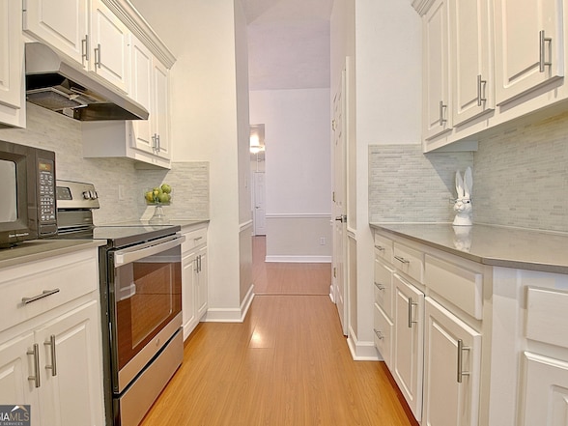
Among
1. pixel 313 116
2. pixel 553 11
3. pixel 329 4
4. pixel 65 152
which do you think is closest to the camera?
pixel 553 11

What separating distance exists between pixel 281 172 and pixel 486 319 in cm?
523

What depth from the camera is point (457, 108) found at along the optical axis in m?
1.80

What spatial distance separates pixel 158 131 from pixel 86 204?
36.1 inches

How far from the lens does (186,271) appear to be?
2.54 m

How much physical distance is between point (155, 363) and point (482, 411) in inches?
58.4

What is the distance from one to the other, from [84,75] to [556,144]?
6.87ft

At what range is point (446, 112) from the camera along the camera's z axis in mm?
1918

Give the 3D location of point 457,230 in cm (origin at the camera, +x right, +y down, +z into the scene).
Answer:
(89, 9, 182)

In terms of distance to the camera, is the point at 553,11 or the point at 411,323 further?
the point at 411,323

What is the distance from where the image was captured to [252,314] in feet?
10.7

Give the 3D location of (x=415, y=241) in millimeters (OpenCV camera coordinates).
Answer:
(549, 117, 1478)

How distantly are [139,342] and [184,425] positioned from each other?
438 millimetres

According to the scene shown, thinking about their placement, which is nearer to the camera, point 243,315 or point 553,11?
point 553,11

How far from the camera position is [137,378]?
161 cm

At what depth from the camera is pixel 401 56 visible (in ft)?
7.37

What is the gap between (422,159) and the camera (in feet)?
7.46

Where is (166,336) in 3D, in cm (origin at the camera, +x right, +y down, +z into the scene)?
(-67, 70, 197)

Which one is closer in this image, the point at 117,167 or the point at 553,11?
the point at 553,11

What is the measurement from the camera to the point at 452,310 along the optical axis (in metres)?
1.19

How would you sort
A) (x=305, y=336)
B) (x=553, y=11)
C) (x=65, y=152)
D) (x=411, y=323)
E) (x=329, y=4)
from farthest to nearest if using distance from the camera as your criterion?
(x=329, y=4) > (x=305, y=336) > (x=65, y=152) > (x=411, y=323) > (x=553, y=11)

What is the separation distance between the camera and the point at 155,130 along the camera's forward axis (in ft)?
8.80

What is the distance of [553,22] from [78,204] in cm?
230
